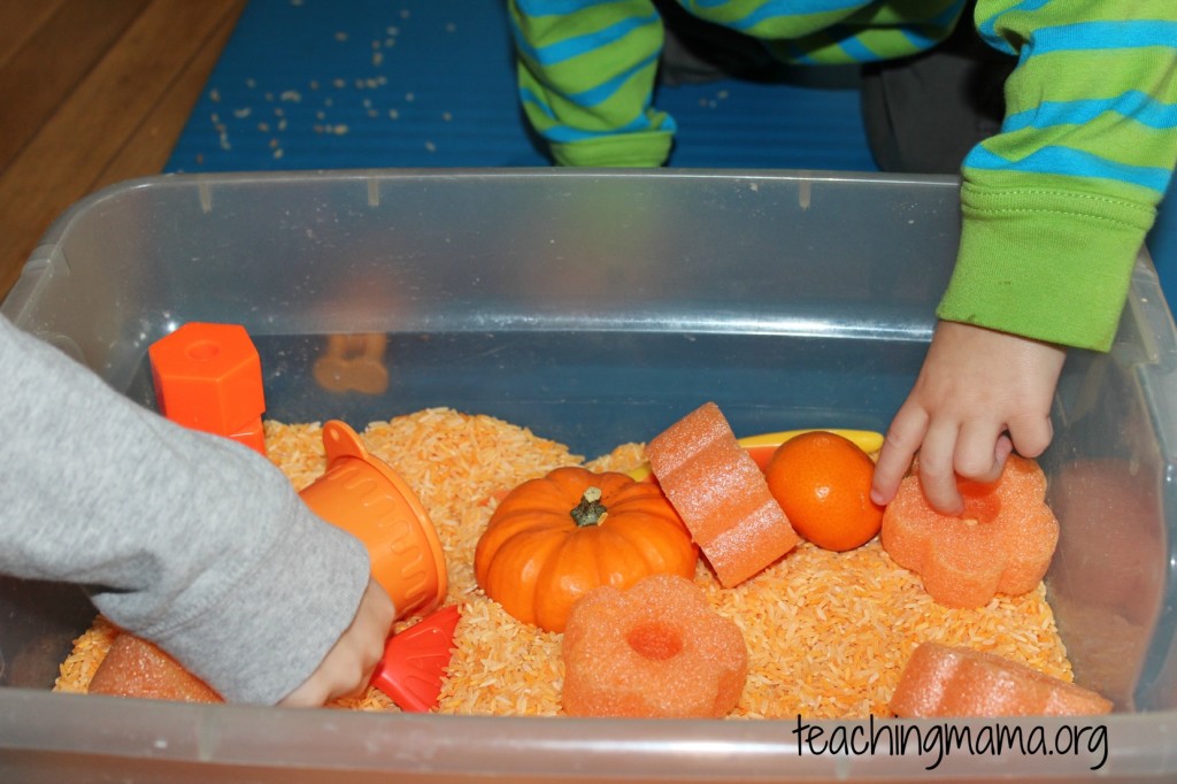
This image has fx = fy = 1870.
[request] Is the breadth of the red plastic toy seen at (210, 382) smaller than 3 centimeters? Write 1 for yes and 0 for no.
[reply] 0
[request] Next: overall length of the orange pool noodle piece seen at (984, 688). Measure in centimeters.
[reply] 7.7
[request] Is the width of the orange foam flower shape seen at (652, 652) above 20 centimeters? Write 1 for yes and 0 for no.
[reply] 0
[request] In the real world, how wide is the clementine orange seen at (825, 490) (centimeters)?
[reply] 5.2
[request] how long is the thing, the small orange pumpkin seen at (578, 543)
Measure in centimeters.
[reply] 8.4
